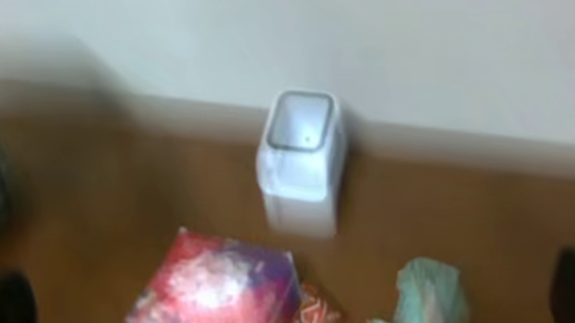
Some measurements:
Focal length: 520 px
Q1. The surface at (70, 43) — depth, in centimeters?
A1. roughly 80.7 cm

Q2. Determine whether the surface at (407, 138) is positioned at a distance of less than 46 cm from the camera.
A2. nope

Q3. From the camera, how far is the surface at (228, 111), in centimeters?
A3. roughly 78.7 cm

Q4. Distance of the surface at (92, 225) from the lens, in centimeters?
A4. roughly 68.8 cm

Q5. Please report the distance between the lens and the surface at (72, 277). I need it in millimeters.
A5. roughly 628 mm

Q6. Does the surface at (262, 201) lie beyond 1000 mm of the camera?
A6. nope

